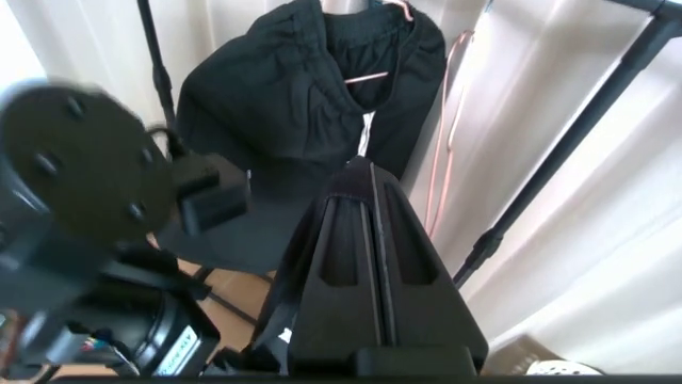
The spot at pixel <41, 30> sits 127 cm from the camera.
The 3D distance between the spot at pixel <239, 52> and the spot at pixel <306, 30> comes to 9 cm.
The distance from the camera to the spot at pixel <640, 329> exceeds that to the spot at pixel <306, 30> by 34 cm.
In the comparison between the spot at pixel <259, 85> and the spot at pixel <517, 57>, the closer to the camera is the spot at pixel <259, 85>.
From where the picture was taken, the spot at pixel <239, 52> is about 43 cm away.
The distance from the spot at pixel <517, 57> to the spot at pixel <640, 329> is 69 cm.
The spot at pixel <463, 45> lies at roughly 58 cm from the camera.
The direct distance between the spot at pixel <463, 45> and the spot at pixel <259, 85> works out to 35 cm.
